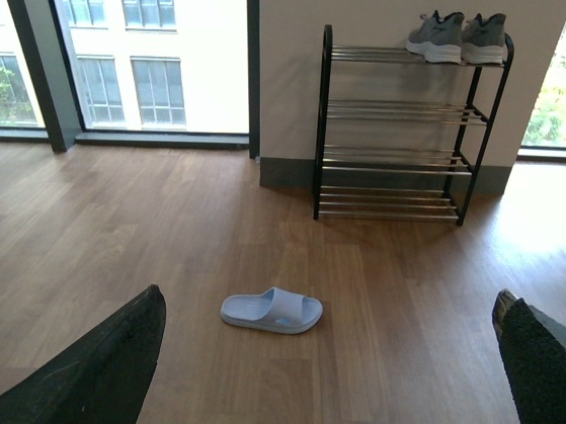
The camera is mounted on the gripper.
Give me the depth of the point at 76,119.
1.788 m.

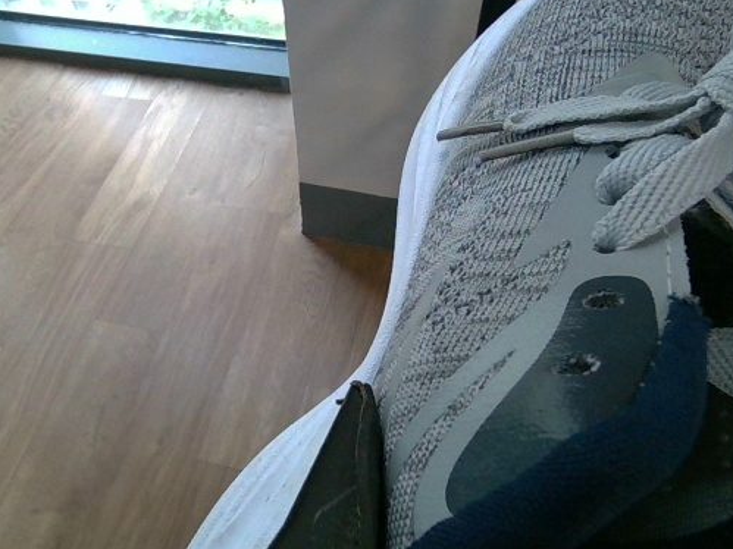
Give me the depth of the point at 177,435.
0.697 m.

